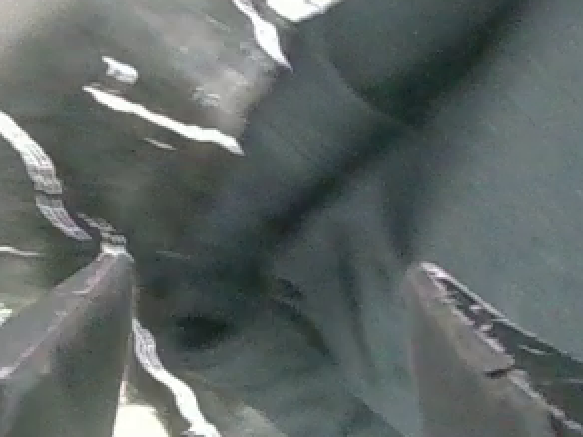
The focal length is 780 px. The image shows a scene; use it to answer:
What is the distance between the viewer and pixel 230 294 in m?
0.210

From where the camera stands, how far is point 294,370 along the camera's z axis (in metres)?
0.213

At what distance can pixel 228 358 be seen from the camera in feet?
0.696

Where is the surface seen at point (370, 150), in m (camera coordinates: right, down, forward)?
(0.020, -0.017, 0.199)

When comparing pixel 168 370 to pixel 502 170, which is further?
pixel 168 370

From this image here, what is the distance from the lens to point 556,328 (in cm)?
19.0

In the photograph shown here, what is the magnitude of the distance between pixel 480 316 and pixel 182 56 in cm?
11.4

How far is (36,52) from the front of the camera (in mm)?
192

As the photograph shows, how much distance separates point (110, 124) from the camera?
0.198 m

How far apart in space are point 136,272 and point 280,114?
5.6 cm

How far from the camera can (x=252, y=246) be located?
0.208m

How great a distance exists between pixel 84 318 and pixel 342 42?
0.373 feet

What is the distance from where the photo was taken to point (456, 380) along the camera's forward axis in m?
0.116

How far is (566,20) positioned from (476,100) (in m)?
0.028

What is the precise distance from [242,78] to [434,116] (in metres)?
0.050

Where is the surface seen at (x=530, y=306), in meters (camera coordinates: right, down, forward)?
(0.057, 0.021, 0.188)

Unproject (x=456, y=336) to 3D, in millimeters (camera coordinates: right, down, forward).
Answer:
(24, 17, 116)

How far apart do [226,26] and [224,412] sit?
10.3cm

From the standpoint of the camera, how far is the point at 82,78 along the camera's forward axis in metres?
0.195
